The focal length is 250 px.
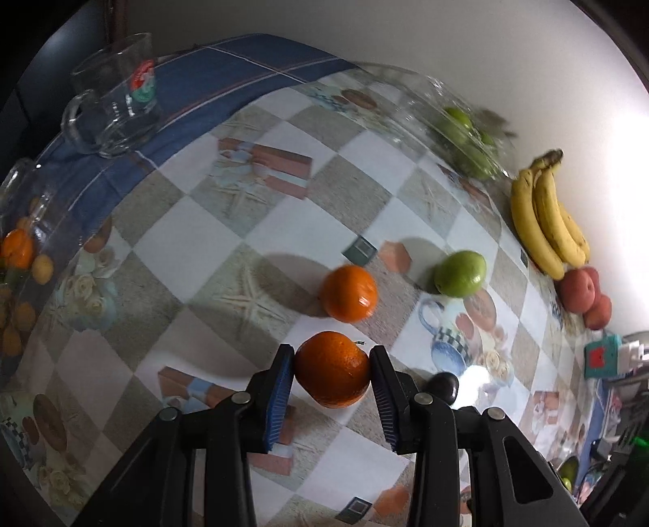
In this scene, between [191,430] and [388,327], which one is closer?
[191,430]

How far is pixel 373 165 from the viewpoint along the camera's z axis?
224 millimetres

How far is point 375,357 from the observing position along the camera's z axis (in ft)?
0.357

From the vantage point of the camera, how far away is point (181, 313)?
145 millimetres

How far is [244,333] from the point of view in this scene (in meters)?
0.153

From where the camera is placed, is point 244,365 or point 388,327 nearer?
point 244,365

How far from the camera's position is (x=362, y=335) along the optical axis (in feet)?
0.571

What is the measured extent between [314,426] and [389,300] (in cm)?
10.7

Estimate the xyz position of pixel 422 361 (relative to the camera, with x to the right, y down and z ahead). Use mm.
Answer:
(73, 60, 180)

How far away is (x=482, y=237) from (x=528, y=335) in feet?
0.439

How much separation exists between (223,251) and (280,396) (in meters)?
0.116

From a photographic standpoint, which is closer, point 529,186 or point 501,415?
point 501,415

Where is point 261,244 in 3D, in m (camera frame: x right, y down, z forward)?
(-0.048, -0.030, 0.174)

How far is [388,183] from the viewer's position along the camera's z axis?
222mm

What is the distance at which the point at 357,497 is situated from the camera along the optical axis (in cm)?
13.4

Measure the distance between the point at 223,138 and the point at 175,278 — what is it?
14.2 cm

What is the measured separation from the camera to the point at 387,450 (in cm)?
15.2

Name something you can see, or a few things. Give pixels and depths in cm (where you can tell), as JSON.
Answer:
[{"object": "clear glass bowl", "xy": [426, 118]}, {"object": "green apple", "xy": [460, 273], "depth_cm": 17.6}, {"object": "blue cloth", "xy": [227, 77]}, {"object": "desk", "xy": [195, 227], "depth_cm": 16.4}, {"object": "glass mug", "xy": [112, 97]}]
